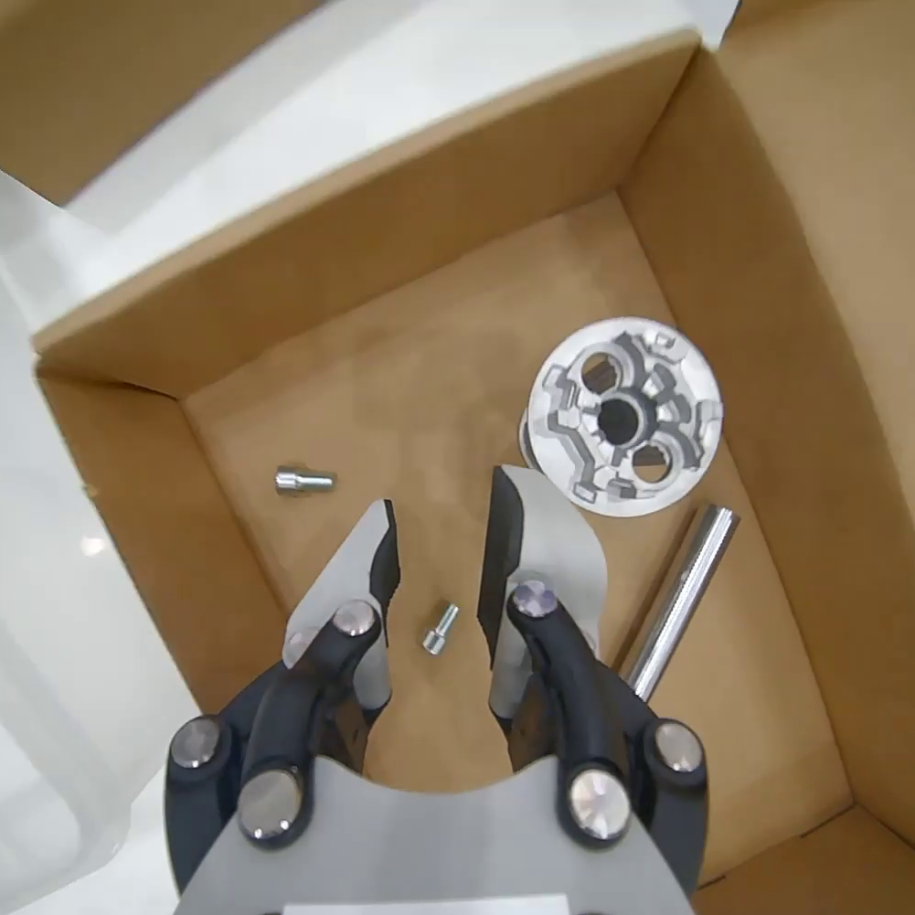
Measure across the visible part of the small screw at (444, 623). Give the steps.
Physical span ≈ 2.2 cm
Endpoints: (428, 652), (455, 604)
Span in the image = √((455 - 428)² + (652 - 604)²) = 55 px
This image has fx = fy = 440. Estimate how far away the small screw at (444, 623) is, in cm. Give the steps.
Depth = focal length × physical span / span in the image = 440 × 2.2 / 55 = 17.6 cm
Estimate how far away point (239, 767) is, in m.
0.068
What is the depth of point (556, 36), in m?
0.172
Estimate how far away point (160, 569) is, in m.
0.129
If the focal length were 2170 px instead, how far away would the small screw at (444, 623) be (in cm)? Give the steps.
Depth = focal length × physical span / span in the image = 2170 × 2.2 / 55 = 86.8 cm
